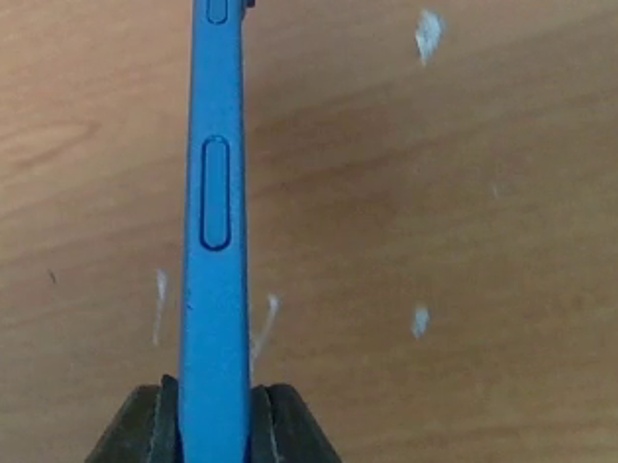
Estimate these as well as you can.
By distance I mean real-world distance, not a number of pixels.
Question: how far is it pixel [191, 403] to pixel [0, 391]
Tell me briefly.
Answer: approx 14.9cm

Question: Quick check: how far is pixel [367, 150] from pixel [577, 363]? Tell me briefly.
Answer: ~6.6cm

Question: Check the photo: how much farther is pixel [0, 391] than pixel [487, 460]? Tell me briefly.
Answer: Around 3.9cm, I think.

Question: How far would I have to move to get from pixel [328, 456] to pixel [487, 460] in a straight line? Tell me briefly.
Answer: 10.3cm

